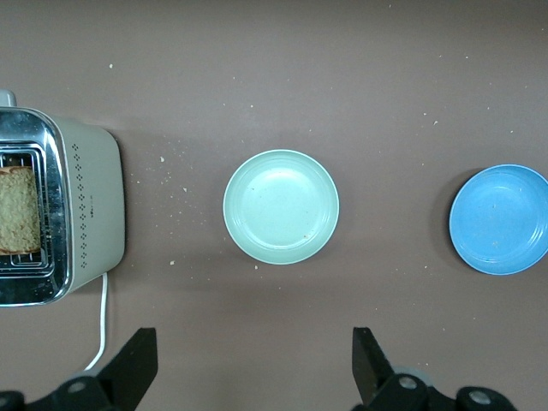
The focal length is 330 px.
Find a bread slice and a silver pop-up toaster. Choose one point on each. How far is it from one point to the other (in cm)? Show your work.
Bread slice: pixel (20, 220), depth ~ 39.7 cm
Silver pop-up toaster: pixel (73, 157), depth ~ 42.3 cm
Gap in the image plane ~ 9.3 cm
Depth gap = 42.3 - 39.7 = 2.6 cm
Distance = sqrt(gap in the image plane**2 + depth gap**2) = sqrt(9.3**2 + 2.6**2) = 9.7 cm
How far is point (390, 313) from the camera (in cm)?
61.4
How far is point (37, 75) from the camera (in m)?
0.557
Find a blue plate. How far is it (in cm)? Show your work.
Location: (499, 211)
Edge pixels: (498, 165), (498, 274)
Size in the image = 274 - 165 = 109 px
True size ~ 19.3 cm
Depth = focal length * true size / size in the image = 330 * 19.3 / 109 = 58.4 cm
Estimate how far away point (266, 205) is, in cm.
58.5
